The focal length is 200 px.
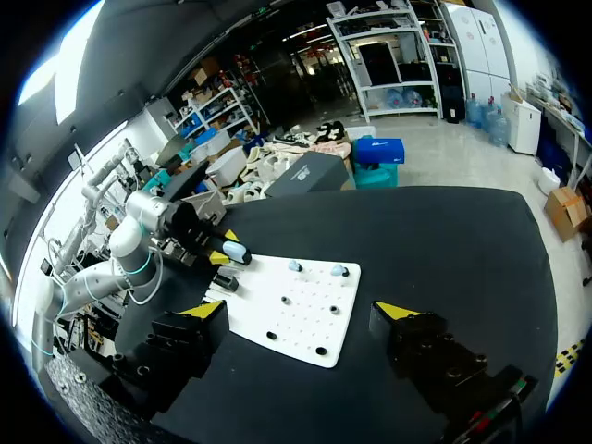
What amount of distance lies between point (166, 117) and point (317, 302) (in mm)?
5553

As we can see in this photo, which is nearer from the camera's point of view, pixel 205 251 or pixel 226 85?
pixel 205 251

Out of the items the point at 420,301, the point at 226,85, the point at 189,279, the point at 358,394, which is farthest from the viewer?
the point at 226,85

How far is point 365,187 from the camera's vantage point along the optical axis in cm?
114.1

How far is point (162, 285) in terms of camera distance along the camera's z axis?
485mm

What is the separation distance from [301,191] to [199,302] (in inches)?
21.03

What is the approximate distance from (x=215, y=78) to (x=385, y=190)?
3811 mm

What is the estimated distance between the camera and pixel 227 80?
2.427m

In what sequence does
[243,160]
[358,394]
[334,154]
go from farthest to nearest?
1. [243,160]
2. [334,154]
3. [358,394]

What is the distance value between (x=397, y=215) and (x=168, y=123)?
5.553 meters

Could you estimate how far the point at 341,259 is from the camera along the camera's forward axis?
313 mm

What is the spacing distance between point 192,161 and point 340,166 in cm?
296.6

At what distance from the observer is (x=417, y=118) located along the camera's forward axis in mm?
2122

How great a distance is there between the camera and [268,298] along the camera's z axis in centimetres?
30.8

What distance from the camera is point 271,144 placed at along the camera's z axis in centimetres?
123.9

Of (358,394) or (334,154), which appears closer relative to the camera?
(358,394)

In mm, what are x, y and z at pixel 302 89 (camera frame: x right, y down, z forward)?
(60, -3026, 3322)

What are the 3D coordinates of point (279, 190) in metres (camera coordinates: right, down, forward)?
(-0.083, -0.174, 0.788)

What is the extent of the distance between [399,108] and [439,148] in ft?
3.886

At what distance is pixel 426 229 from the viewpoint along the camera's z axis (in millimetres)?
277

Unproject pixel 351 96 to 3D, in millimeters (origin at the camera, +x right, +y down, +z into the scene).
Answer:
(1008, -2688, 3091)

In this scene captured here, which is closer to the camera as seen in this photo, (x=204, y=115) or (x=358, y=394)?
(x=358, y=394)

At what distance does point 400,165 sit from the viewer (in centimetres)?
159.3
